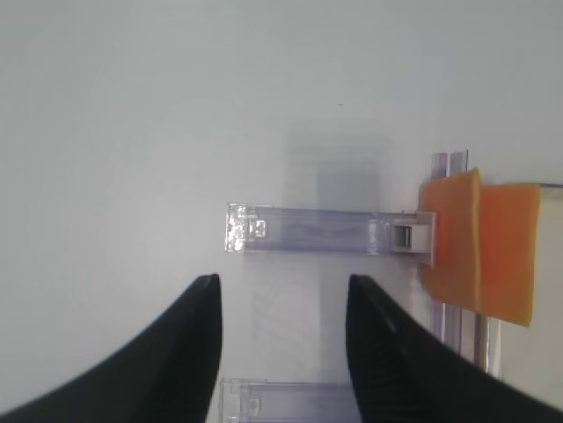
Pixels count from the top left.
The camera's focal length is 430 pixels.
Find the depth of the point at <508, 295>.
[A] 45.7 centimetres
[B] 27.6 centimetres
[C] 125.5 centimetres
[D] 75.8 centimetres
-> [B] 27.6 centimetres
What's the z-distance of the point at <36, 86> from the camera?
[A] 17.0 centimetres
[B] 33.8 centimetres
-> [B] 33.8 centimetres
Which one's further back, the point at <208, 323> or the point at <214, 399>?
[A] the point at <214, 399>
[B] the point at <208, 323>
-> [A] the point at <214, 399>
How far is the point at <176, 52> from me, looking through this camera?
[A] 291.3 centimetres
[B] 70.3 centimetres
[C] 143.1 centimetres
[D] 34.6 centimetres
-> [D] 34.6 centimetres
